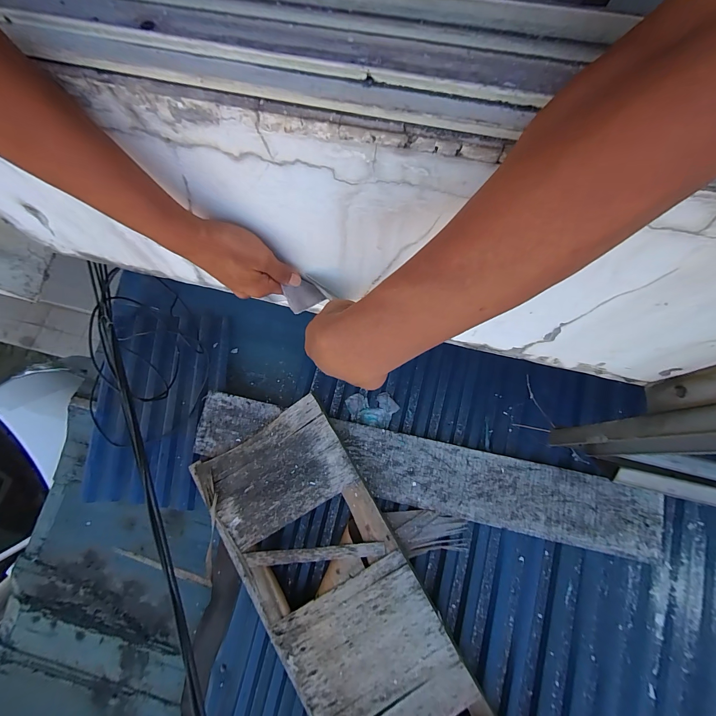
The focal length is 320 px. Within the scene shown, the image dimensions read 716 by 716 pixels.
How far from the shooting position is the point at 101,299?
0.824 meters

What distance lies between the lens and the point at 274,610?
0.871m

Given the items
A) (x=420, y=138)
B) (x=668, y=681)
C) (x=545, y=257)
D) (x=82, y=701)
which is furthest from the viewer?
(x=82, y=701)

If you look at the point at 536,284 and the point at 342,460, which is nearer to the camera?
the point at 536,284

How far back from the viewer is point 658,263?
25.5 centimetres

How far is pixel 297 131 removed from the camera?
227mm

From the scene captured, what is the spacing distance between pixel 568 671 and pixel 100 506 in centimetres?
147.6

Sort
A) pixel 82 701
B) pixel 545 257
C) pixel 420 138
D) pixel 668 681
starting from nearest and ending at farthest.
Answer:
pixel 545 257 < pixel 420 138 < pixel 668 681 < pixel 82 701

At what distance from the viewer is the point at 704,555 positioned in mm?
902

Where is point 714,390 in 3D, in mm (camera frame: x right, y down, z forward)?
(398, 37, 361)

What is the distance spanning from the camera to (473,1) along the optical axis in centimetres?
20.5

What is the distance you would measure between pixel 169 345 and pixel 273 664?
1008mm

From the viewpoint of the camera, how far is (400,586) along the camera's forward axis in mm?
854

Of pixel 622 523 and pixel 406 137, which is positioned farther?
pixel 622 523

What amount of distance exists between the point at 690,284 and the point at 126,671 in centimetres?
155.4

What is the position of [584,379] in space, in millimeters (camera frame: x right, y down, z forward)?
(686, 65, 978)

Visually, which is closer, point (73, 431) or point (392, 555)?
point (392, 555)

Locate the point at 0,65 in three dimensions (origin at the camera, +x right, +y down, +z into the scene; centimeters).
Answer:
(-21.4, -17.5, 19.3)

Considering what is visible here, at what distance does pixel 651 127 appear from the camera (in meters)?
0.132

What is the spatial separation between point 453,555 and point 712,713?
2.481 ft

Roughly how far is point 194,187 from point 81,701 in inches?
59.35

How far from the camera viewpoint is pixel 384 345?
0.215 meters

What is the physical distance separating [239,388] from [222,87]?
3.155 ft
